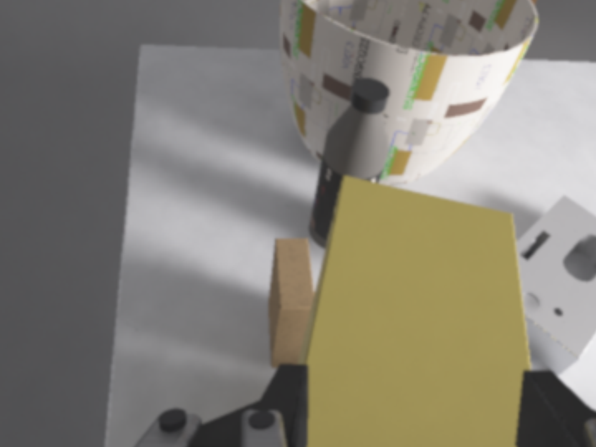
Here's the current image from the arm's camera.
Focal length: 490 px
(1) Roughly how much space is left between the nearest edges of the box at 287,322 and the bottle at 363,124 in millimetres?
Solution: around 70 millimetres
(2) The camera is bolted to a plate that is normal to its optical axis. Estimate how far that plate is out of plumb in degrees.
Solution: around 50°
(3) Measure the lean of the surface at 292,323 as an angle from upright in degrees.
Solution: around 0°
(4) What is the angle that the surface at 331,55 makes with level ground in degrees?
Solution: around 89°
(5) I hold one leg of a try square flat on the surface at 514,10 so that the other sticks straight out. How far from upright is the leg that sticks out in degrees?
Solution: around 89°
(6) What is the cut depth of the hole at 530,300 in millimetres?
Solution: around 3 millimetres
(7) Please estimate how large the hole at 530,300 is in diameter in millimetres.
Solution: around 17 millimetres
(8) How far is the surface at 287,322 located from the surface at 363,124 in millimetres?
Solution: around 165 millimetres
